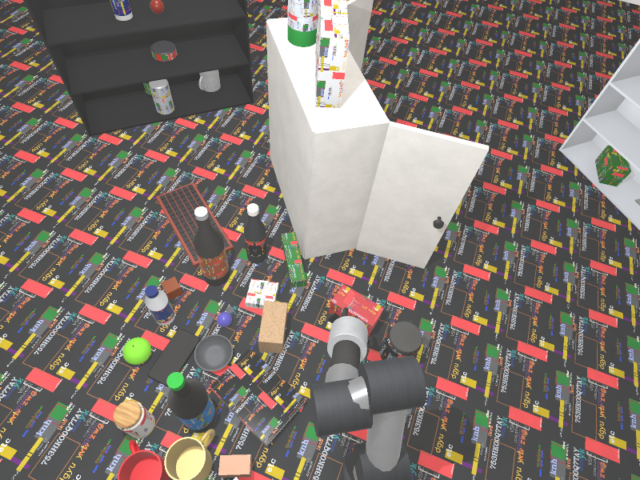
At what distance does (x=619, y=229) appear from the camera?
4.808 ft

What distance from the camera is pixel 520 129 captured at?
1.73m

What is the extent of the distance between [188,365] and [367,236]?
1.997 feet

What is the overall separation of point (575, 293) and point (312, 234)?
83.5 centimetres

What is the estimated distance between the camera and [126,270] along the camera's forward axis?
1.23 meters

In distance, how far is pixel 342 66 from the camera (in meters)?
0.86

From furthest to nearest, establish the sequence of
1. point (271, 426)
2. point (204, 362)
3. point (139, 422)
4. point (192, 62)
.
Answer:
point (192, 62)
point (204, 362)
point (271, 426)
point (139, 422)

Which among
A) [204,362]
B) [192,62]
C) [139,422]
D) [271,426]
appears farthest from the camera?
[192,62]

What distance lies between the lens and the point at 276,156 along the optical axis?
1.40 metres

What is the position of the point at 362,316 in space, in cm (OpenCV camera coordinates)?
(11.1, 20.3, 112.4)

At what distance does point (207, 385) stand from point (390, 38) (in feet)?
5.81

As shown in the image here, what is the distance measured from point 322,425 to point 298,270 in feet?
1.98

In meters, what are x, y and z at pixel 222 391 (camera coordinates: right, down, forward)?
(-0.236, 0.368, 1.029)

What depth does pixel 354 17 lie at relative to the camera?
4.133 ft

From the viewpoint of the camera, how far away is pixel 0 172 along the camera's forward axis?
4.600 ft

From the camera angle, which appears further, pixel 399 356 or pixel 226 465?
pixel 399 356

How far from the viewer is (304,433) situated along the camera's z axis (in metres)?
1.02

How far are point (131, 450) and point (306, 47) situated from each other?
40.10 inches

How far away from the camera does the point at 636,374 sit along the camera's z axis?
117.1 centimetres

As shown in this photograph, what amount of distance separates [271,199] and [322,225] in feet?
1.03

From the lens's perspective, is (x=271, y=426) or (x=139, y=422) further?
(x=271, y=426)

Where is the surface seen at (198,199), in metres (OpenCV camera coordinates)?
(-0.394, -0.131, 1.379)
